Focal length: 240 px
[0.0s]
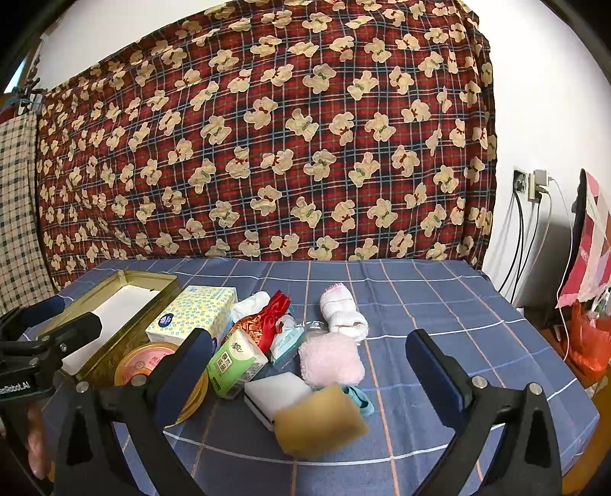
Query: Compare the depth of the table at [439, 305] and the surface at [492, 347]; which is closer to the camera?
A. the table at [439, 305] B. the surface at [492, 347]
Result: B
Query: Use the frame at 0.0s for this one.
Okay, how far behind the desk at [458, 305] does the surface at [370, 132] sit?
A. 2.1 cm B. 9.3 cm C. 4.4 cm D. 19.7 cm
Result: B
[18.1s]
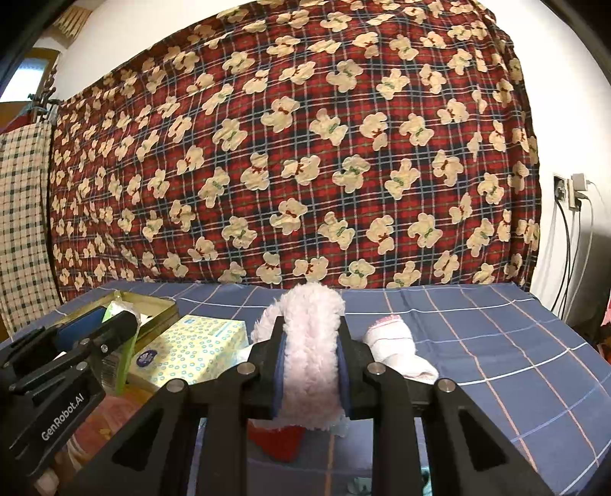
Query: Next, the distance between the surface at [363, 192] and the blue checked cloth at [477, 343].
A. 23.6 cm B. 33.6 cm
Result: B
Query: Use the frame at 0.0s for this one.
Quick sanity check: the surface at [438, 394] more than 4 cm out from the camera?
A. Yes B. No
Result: A
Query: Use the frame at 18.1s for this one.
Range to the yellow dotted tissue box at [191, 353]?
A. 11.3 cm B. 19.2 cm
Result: B
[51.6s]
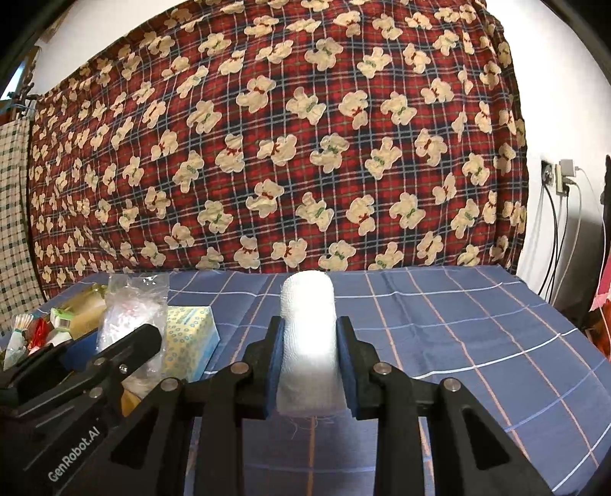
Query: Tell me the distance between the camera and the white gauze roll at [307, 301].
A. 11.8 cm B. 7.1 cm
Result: A
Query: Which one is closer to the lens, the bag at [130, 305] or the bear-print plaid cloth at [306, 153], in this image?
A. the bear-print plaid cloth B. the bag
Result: B
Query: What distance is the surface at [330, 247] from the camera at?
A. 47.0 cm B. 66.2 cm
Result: A
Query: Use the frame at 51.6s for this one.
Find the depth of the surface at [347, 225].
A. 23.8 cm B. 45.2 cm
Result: B
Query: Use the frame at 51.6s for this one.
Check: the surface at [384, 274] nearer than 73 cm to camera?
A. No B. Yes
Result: B
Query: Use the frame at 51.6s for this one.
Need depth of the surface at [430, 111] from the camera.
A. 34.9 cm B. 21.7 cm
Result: A
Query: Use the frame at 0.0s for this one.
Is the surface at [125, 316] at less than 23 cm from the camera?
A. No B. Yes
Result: A
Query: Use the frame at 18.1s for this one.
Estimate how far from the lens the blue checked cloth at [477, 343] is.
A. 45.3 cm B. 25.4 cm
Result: B
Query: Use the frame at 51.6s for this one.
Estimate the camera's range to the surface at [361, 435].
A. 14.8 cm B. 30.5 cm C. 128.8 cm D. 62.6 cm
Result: A
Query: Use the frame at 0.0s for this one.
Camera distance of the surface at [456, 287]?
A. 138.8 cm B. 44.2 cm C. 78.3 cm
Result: B
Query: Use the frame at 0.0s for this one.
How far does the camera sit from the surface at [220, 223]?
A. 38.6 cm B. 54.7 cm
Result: B
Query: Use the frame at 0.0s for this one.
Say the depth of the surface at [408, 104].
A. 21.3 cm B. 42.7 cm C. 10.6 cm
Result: B
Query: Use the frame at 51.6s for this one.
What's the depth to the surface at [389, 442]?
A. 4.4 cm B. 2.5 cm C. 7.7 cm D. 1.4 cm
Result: A
